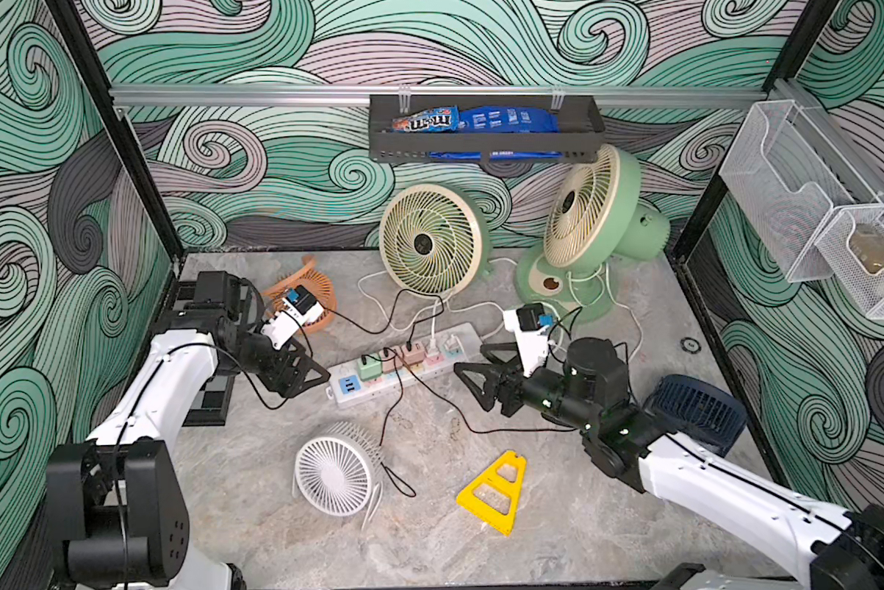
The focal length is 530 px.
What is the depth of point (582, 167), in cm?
97.8
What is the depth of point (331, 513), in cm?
81.7
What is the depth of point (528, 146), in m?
0.92
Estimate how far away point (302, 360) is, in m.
0.77
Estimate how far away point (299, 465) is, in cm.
82.0
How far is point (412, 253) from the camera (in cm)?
108.3
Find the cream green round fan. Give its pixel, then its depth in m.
(435, 240), 1.052 m
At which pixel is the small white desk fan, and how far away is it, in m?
(335, 470), 0.799 m
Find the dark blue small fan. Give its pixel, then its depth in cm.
(710, 415), 83.0 cm
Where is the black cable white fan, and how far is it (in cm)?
(338, 472), 79.7 cm
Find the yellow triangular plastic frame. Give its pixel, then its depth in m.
(491, 497), 0.870 m
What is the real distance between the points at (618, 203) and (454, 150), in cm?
28.3
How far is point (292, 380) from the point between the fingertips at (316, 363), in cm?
9.8
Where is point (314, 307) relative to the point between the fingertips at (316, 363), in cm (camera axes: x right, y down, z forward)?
1.0, -9.2, -7.6
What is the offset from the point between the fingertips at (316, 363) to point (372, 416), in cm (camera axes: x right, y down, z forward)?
8.3, 10.9, 11.2
